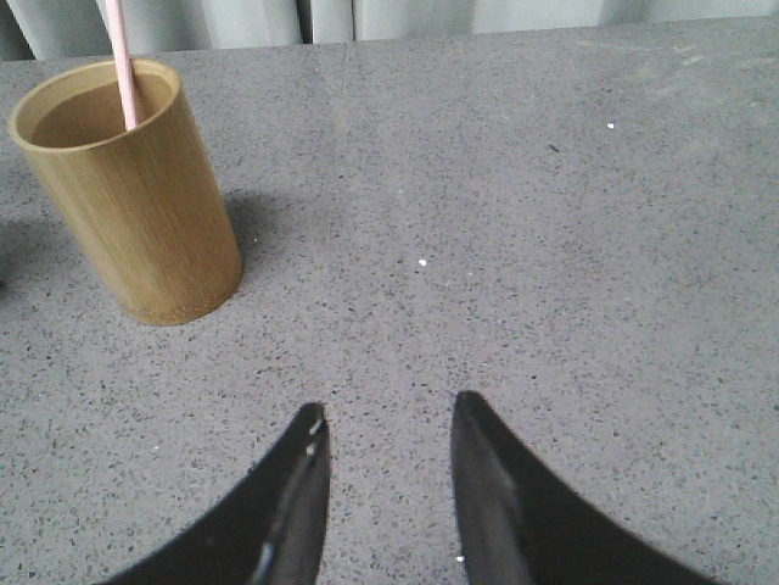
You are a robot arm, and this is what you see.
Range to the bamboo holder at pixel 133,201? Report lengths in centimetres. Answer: 28.8
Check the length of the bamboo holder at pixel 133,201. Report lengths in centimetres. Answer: 14.7
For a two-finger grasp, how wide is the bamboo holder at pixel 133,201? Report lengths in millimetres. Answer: 76
